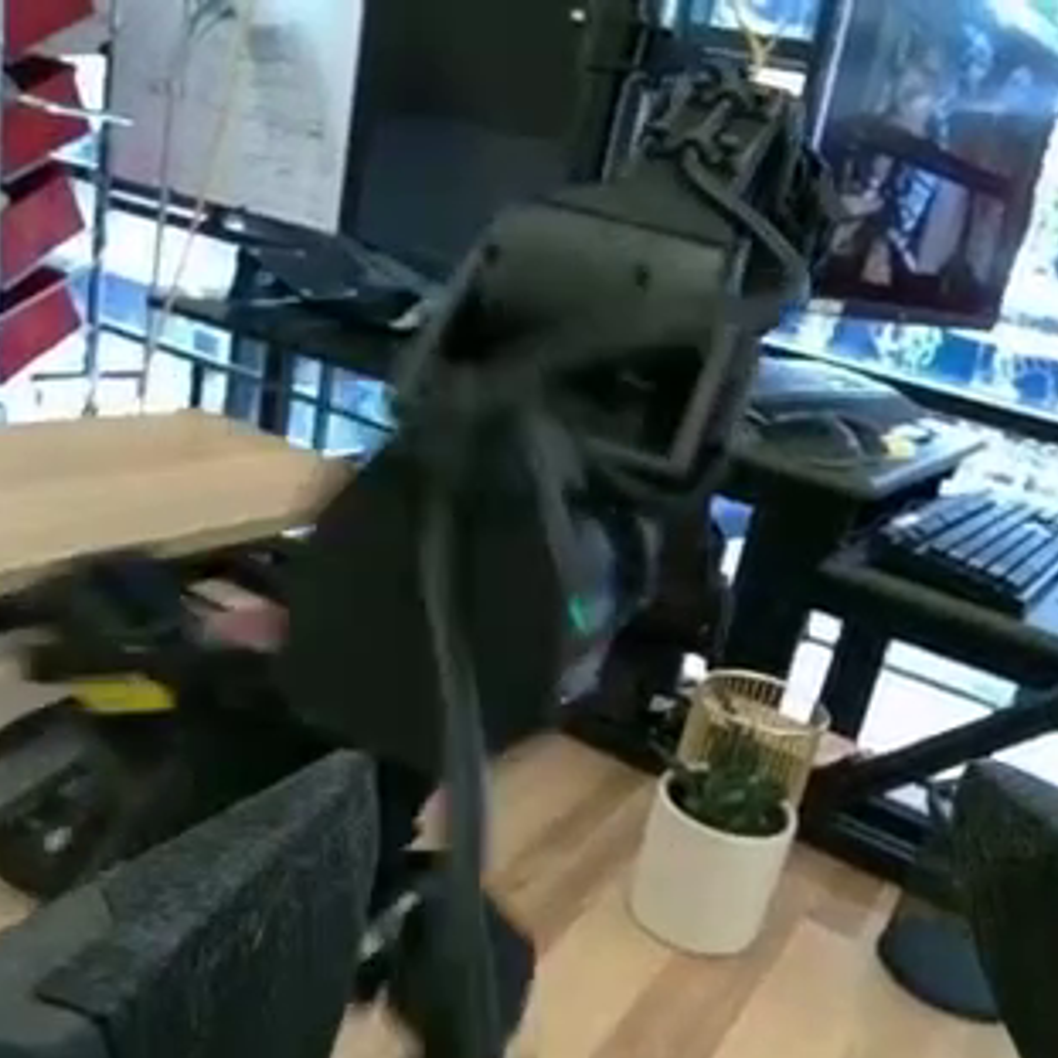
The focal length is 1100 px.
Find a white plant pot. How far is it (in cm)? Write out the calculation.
Position in the image: (709, 872)
Edge pixels: (641, 855), (773, 888)
Size in the image = √((773 - 641)² + (888 - 855)²) = 136 px
Real size ≈ 7.1 cm
Depth = focal length · real size / size in the image = 1100 · 7.1 / 136 = 57.4 cm
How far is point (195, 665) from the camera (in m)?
0.30
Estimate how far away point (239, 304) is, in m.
2.63
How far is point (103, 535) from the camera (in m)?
0.53
